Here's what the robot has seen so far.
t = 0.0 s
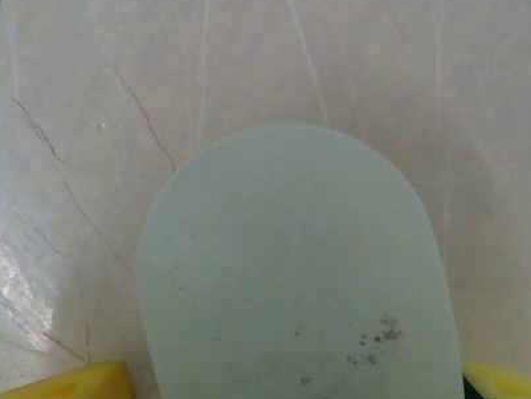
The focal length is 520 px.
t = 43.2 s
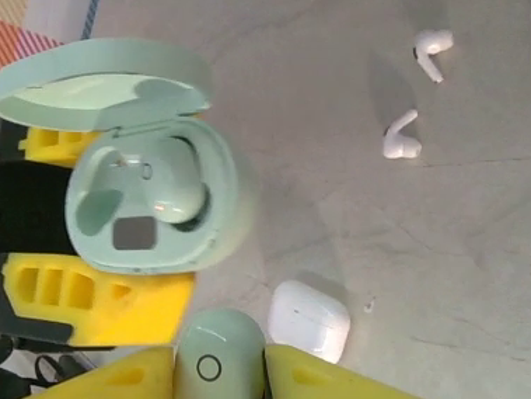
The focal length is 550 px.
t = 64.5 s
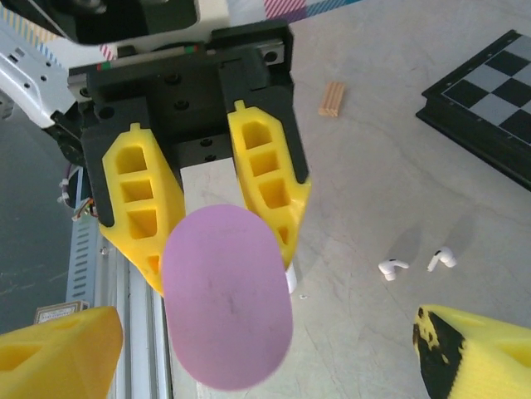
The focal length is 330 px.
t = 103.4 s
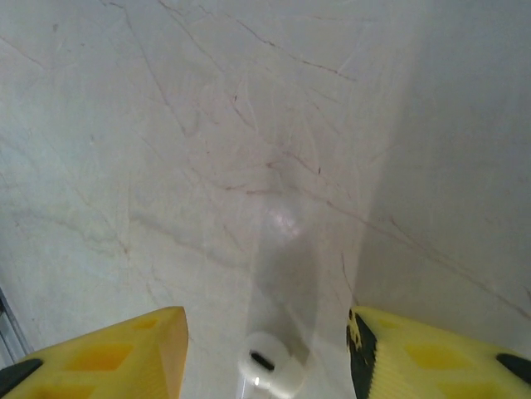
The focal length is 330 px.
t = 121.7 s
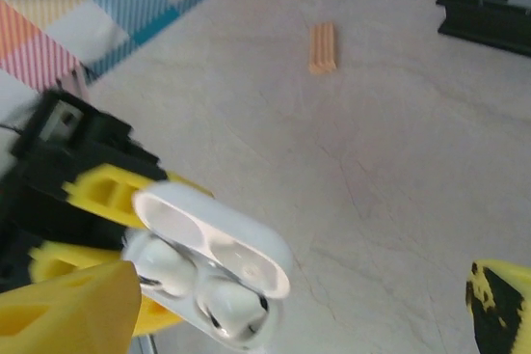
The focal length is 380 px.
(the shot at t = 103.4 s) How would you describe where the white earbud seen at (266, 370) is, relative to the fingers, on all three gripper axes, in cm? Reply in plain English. Roughly 0.0 cm to the left, 3.1 cm down and 0.8 cm forward.
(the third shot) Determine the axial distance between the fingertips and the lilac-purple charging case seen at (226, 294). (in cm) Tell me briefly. Around 1.2 cm forward.
